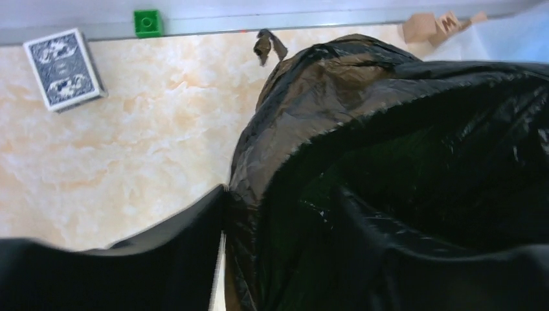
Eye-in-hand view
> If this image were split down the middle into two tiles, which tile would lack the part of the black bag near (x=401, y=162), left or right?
Left.
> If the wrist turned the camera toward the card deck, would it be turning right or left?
Left.
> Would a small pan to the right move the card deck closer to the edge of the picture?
Yes.
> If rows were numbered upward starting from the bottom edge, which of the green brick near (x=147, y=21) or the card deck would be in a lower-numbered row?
The card deck.
